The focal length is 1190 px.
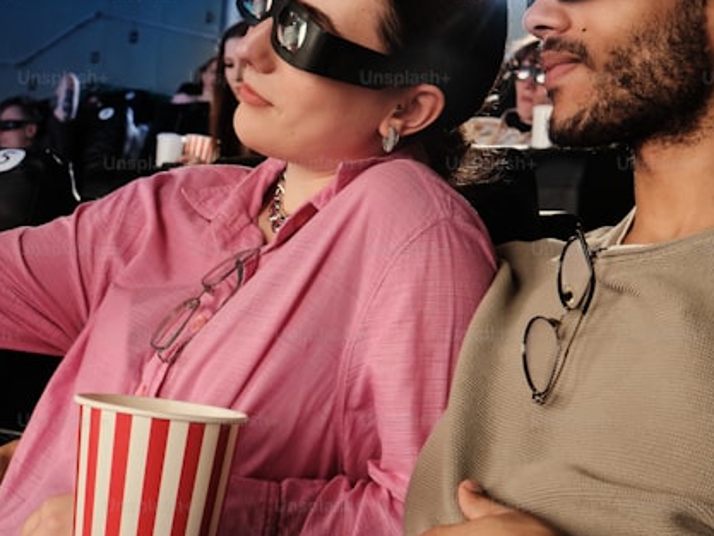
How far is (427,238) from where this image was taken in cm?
117

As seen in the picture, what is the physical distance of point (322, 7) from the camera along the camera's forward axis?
4.24 feet

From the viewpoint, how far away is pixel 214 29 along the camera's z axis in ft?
29.0

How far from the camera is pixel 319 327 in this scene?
1.16 m

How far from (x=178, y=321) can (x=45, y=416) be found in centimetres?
19

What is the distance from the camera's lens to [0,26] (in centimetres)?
1094

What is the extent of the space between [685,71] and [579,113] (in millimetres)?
100

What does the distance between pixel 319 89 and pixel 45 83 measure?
963 centimetres

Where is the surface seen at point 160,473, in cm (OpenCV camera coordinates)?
(-14, 15, 87)

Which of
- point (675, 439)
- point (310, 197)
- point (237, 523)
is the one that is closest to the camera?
point (675, 439)

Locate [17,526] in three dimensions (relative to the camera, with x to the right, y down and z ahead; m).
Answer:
(-0.35, 0.27, 1.23)

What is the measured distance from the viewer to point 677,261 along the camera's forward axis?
101 centimetres

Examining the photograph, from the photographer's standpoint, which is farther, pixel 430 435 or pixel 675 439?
pixel 430 435

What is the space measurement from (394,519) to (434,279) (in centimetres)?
23

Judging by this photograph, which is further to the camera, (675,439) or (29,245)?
(29,245)

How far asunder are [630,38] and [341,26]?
1.08 ft

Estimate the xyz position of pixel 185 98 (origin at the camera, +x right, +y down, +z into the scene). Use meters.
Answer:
(-0.83, -0.82, 5.73)

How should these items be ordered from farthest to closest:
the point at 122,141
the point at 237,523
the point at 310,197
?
the point at 122,141
the point at 310,197
the point at 237,523

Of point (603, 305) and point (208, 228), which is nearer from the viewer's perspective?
point (603, 305)

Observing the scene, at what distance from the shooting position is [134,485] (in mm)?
872

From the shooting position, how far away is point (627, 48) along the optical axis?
1.10 m

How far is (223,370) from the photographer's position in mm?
1158

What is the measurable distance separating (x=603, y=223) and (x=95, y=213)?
66 centimetres
